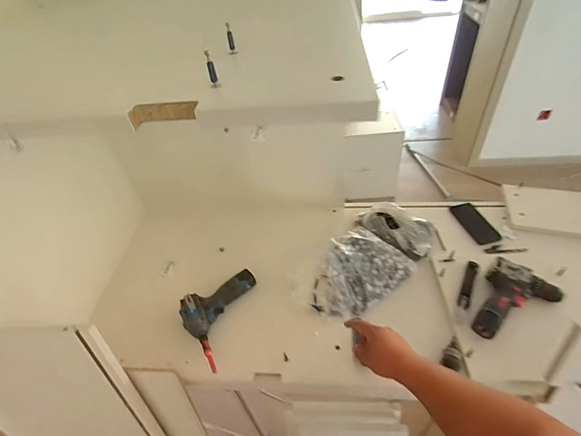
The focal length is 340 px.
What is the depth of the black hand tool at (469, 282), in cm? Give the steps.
Edges: (473, 261), (462, 308)
Actual size parallel to the image plane ≈ 12.1 cm
Apparent size = √((473 - 462)² + (308 - 261)²) = 48 px
Depth = focal length × actual size / apparent size = 340 × 12.1 / 48 = 85.7 cm
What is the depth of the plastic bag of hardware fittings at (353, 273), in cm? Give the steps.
Edges: (311, 309), (391, 245)
Actual size parallel to the image plane ≈ 26.2 cm
Apparent size = √((391 - 311)² + (309 - 245)²) = 102 px
Depth = focal length × actual size / apparent size = 340 × 26.2 / 102 = 87.3 cm
